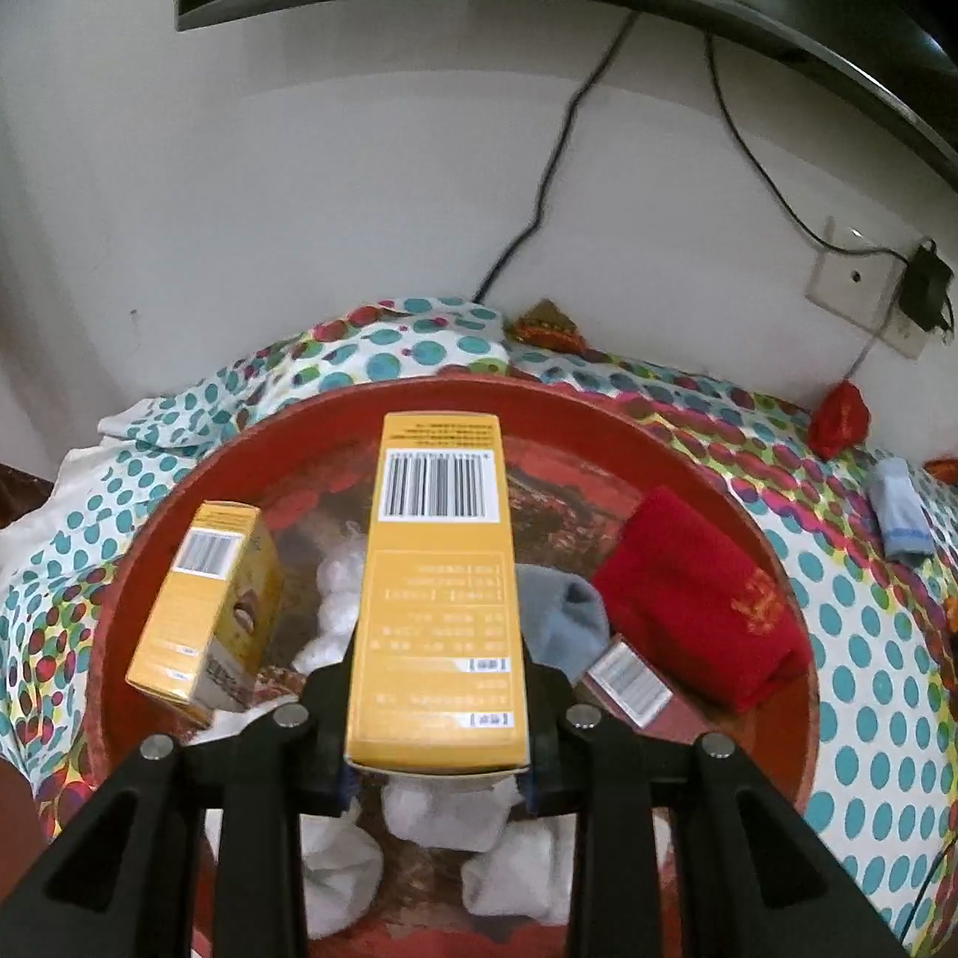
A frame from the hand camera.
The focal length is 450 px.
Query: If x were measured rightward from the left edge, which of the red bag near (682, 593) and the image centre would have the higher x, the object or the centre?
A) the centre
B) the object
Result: B)
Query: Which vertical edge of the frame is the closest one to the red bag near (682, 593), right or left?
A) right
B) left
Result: A)
